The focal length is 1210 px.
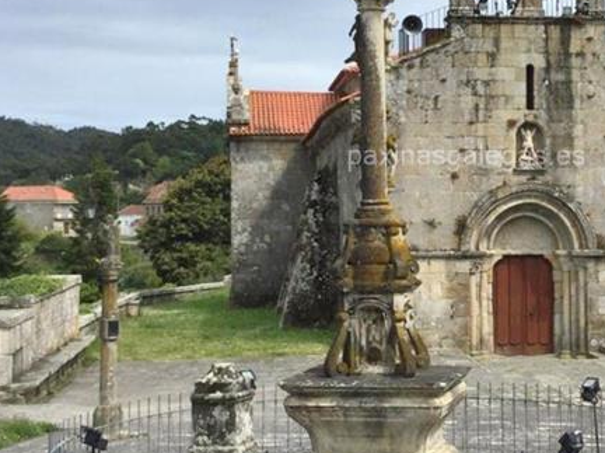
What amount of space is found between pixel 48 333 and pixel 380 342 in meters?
13.7

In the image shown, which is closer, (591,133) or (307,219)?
(591,133)

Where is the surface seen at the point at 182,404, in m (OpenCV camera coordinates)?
(-1.75, 2.63, 18.56)

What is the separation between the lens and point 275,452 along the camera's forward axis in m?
13.6

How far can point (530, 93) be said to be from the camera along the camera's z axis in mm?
24339

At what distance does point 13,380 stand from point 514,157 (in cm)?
1064

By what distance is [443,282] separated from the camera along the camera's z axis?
24.6 metres

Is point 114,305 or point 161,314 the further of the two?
point 161,314

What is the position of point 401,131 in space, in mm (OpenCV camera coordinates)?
(2005, -1942, 24540)

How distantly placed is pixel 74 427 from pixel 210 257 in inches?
1397

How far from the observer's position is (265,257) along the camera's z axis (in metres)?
36.2

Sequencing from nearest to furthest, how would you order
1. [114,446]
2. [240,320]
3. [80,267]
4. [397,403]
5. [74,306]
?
[397,403], [114,446], [74,306], [240,320], [80,267]

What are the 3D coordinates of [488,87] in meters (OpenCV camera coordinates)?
(3.77, -2.83, 24.30)

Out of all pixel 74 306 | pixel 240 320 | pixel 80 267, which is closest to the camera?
pixel 74 306

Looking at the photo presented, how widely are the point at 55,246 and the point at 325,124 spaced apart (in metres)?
54.4

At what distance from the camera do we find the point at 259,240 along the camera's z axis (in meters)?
36.5

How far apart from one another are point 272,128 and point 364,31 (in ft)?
88.5

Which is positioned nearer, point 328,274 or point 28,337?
point 28,337

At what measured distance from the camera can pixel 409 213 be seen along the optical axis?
24582 mm

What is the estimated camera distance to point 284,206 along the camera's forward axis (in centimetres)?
3693

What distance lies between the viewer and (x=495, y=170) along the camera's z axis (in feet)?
80.0

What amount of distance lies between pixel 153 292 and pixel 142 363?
50.7ft

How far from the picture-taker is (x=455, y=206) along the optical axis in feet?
80.3
